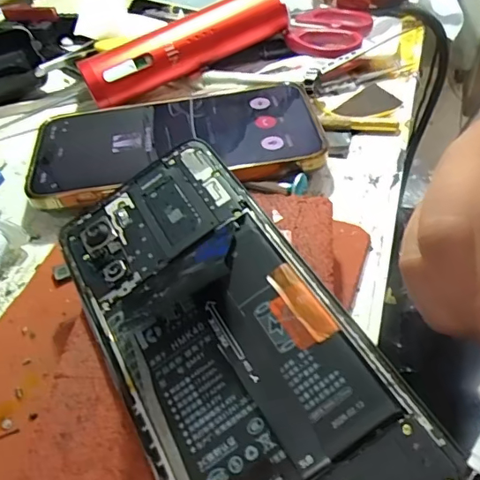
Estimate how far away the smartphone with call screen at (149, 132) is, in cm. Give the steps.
Edges: (28, 170), (323, 128)
Physical span ≈ 17.0 cm
Apparent span = √((323 - 28)² + (170 - 128)²) = 298 px
Focal length ≈ 500 px
Distance = focal length × physical span / apparent span = 500 × 17.0 / 298 = 28.5 cm
